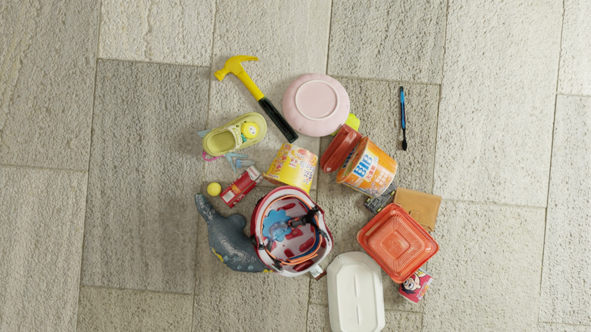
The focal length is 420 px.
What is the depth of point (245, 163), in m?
1.20
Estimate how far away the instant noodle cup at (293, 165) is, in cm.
116.7
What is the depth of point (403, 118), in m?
1.22
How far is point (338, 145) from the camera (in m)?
1.15
